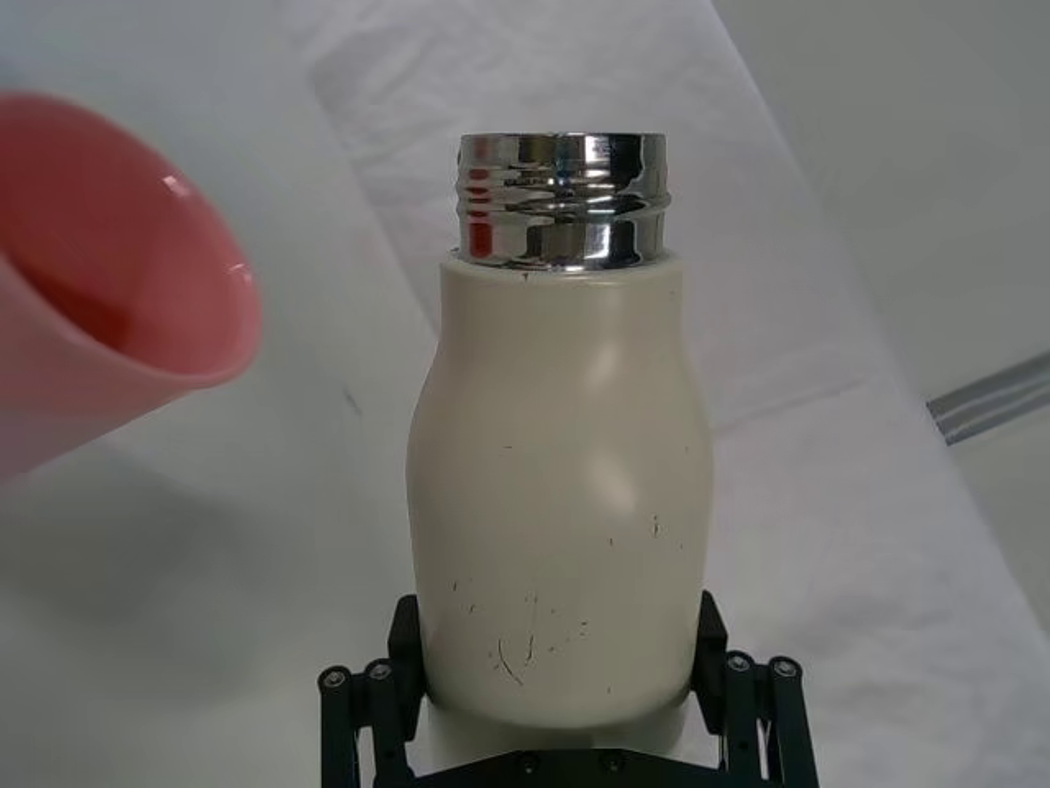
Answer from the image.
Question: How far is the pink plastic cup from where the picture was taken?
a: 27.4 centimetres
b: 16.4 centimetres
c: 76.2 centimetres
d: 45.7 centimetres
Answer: b

